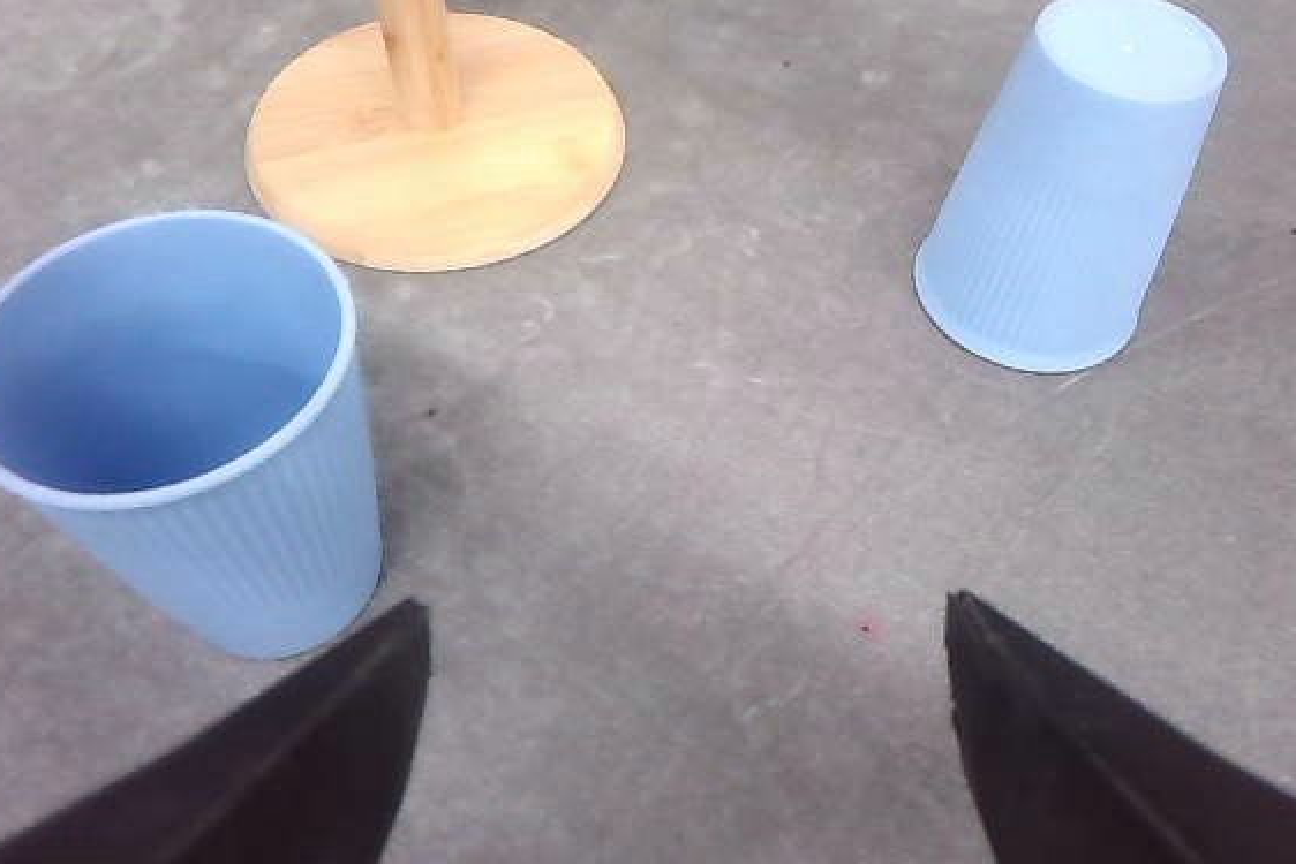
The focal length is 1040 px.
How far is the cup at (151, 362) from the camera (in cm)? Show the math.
Physical size ≈ 10.8 cm
Opposite edges: (27, 268), (380, 535)
Size in the image = sqrt((380 - 27)^2 + (535 - 268)^2) = 443 px
Distance = focal length * physical size / size in the image = 1040 * 10.8 / 443 = 25.4 cm
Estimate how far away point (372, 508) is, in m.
0.29
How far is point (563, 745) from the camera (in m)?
0.29
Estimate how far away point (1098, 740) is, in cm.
9.0
